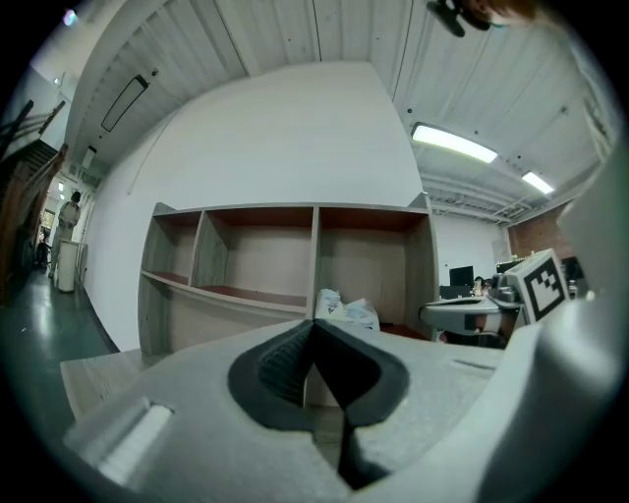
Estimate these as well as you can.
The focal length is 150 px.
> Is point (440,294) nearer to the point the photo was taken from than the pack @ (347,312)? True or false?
false
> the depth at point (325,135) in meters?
The depth is 0.504 m.
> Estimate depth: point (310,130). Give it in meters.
It's about 0.519 m away.
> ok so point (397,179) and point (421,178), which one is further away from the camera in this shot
Point (421,178), by depth.
